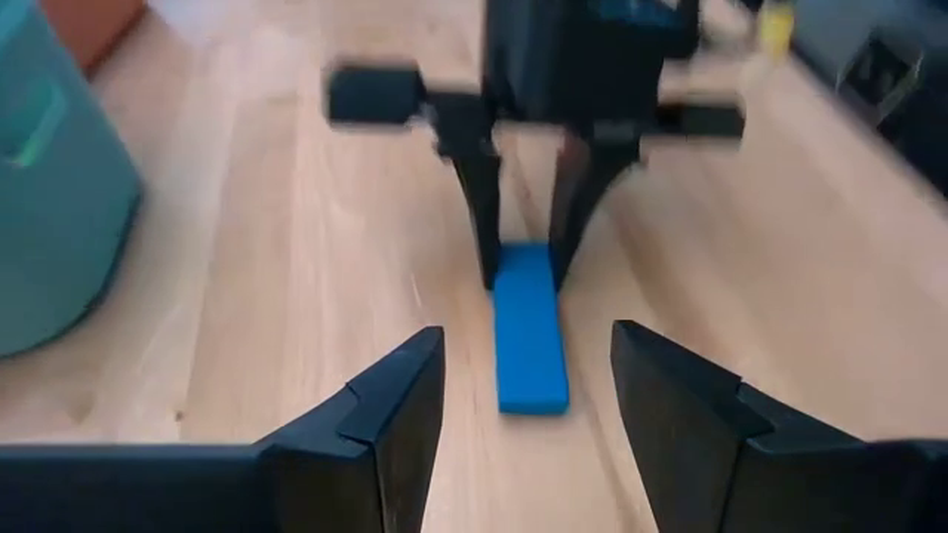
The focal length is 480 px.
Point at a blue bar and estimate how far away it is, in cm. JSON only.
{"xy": [529, 348], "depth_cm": 22.3}
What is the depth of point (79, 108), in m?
0.265
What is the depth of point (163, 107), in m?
0.385
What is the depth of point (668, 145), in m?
0.319
